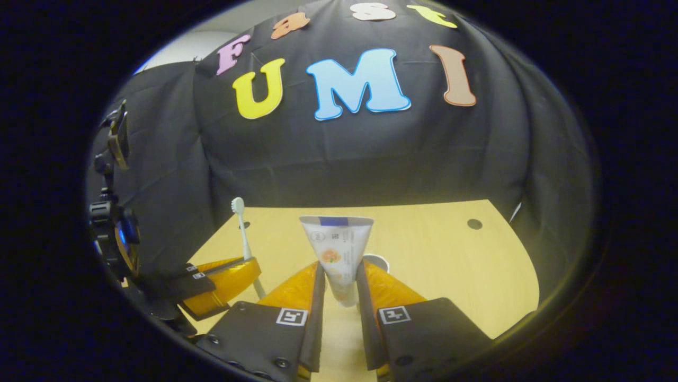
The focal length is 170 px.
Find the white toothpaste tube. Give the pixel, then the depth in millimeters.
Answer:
(338, 252), 113 millimeters

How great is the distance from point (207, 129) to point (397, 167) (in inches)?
40.81

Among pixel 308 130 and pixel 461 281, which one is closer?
pixel 461 281

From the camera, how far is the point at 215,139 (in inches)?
28.28

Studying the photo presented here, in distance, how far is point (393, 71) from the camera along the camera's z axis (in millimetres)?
413

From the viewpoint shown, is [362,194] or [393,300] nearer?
[393,300]

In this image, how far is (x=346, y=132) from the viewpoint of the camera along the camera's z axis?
57.4 centimetres

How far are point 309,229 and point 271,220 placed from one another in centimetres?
61.5

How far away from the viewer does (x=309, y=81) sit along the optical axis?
1.672ft

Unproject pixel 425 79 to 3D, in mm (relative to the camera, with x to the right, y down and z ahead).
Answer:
(292, -448, 390)

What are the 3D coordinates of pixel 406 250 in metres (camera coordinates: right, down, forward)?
(0.174, 0.163, 0.399)

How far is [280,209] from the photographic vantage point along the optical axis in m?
0.735

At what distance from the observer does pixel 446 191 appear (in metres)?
0.574

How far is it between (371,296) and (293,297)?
4.8cm

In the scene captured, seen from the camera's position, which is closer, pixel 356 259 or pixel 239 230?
pixel 356 259

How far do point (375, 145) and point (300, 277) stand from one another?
0.551m

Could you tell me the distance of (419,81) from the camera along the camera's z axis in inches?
15.89

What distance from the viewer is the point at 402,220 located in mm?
518
